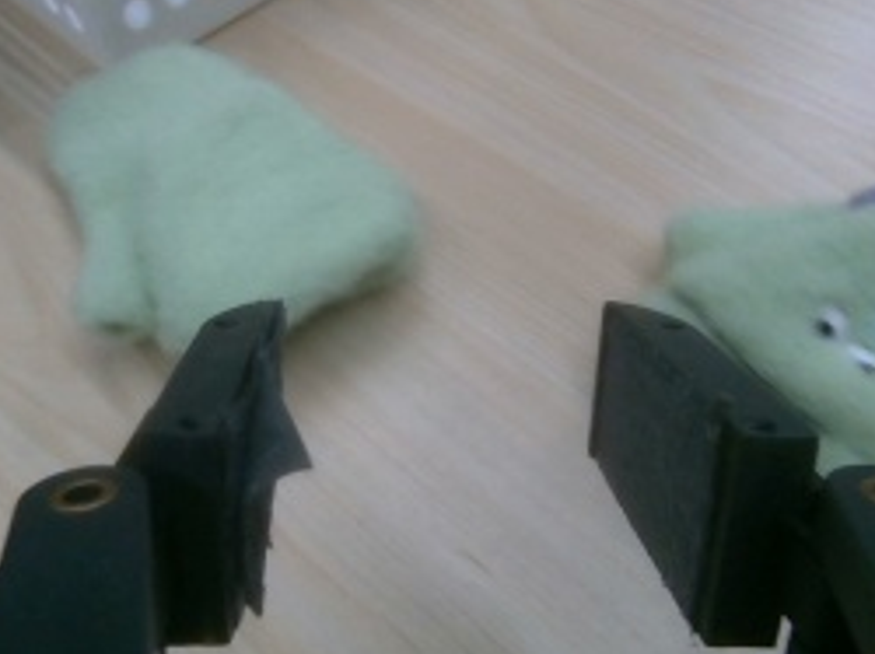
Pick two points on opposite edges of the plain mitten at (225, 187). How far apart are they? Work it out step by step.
Physical size ≈ 7.9 cm
Edge pixels: (77, 222), (370, 153)
Size in pixels = √((370 − 77)² + (222 − 153)²) = 301 px
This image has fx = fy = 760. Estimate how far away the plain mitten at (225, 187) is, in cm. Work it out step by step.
Distance = focal length × physical size / size in pixels = 760 × 7.9 / 301 = 19.9 cm
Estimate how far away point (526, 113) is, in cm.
22.7
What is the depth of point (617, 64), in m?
0.237
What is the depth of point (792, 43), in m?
0.237
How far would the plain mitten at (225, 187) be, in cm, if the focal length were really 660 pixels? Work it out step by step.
Distance = focal length × physical size / size in pixels = 660 × 7.9 / 301 = 17.3 cm
